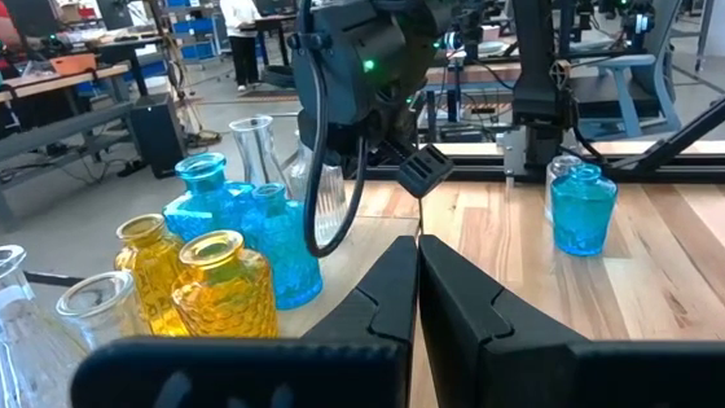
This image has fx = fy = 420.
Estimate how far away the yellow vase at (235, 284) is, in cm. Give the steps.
True size ≈ 6.9 cm
Endpoints: (176, 284), (271, 284)
Apparent size = 271 - 176 = 95 px
Depth = focal length × true size / apparent size = 420 × 6.9 / 95 = 30.5 cm
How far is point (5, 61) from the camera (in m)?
3.024
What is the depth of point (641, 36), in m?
1.550
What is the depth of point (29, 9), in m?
3.157
